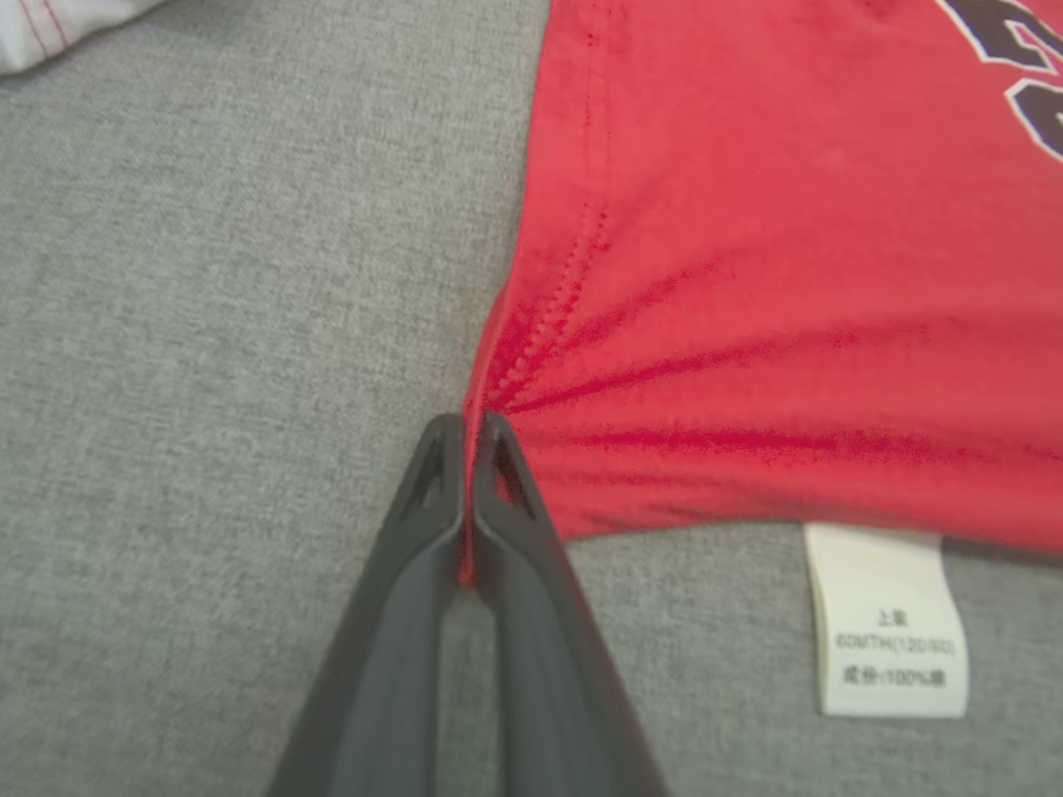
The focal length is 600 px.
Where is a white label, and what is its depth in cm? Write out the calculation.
Pixel: (890, 628)
Edge pixels: (880, 529), (897, 717)
Span in the image = sqrt((897 - 880)**2 + (717 - 529)**2) = 189 px
True span ~ 3.1 cm
Distance from the camera = focal length * true span / span in the image = 600 * 3.1 / 189 = 9.8 cm
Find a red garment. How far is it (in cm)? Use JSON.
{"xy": [863, 309], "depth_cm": 12.2}
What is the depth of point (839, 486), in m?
0.107
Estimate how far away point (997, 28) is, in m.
0.180
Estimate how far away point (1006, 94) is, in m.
0.163
